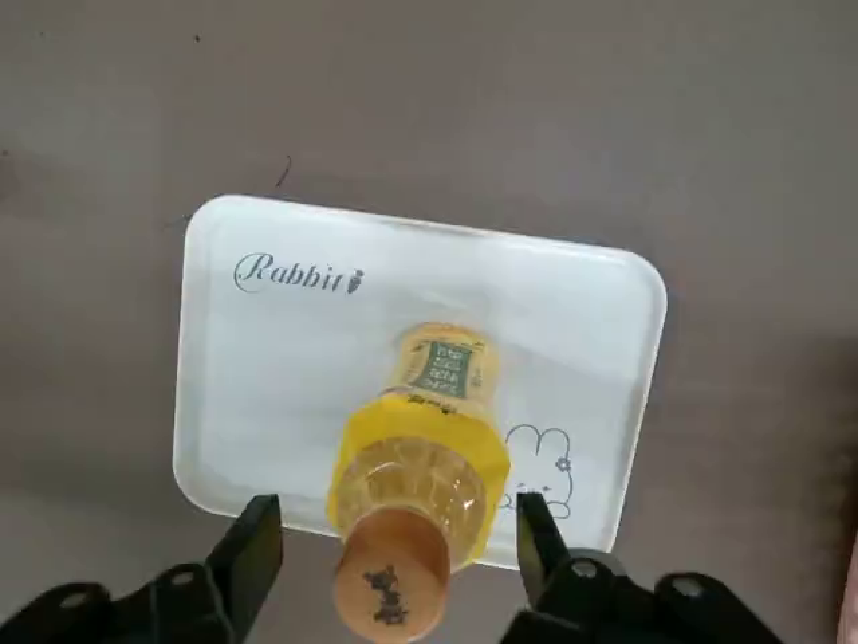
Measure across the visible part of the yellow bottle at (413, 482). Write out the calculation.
Real size ≈ 5.5 cm
Endpoints: (338, 460), (495, 507)
Size in the image = sqrt((495 - 338)^2 + (507 - 460)^2) = 164 px
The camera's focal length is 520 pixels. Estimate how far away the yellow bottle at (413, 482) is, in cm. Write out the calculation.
Depth = focal length * real size / size in the image = 520 * 5.5 / 164 = 17.4 cm
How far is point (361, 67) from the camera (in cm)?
31.8
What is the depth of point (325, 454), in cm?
35.9
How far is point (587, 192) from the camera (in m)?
0.317
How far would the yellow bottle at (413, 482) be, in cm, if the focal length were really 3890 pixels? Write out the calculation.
Depth = focal length * real size / size in the image = 3890 * 5.5 / 164 = 130.5 cm
